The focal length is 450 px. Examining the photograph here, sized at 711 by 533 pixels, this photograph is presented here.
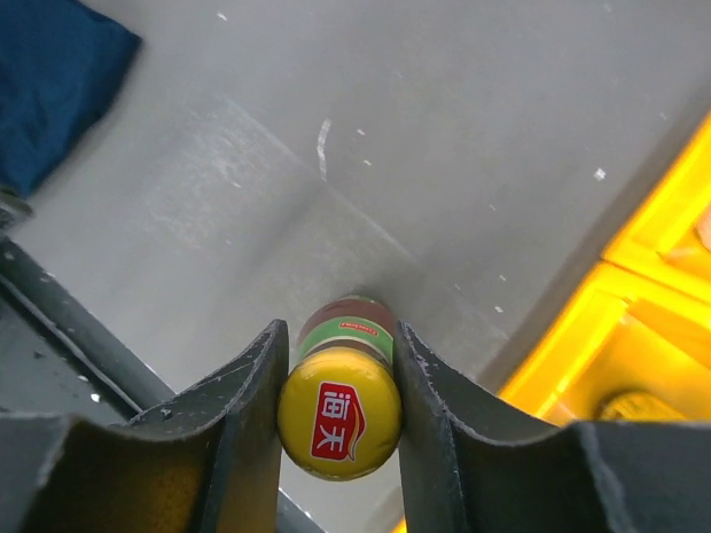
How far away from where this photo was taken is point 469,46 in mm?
294

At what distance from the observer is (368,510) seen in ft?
0.999

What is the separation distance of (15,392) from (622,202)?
1.470 feet

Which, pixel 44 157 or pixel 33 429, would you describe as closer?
pixel 33 429

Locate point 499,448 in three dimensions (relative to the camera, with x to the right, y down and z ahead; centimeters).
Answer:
(1.5, 1.8, 4.5)

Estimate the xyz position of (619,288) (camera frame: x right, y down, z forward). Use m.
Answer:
(0.144, 0.012, 0.243)

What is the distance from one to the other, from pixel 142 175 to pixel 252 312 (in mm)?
128

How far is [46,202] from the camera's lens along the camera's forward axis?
332mm

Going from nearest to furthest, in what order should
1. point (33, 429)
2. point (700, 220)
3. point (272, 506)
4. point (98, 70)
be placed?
point (33, 429)
point (272, 506)
point (700, 220)
point (98, 70)

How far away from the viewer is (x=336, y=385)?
0.112m

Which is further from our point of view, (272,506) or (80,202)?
(80,202)

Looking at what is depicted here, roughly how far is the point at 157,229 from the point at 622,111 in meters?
0.321

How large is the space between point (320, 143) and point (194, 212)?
102 millimetres

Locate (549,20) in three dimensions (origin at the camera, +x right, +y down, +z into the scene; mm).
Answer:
(125, -159, 288)

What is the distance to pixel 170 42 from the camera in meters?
0.319

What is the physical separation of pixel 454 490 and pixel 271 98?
298 millimetres

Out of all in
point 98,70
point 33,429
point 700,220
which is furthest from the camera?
point 98,70

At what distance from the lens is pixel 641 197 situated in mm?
282

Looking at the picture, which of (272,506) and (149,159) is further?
(149,159)

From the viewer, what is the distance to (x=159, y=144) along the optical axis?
0.321 meters

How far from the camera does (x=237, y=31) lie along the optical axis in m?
0.313

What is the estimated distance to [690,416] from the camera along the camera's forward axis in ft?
0.904

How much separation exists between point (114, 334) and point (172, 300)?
0.052 metres
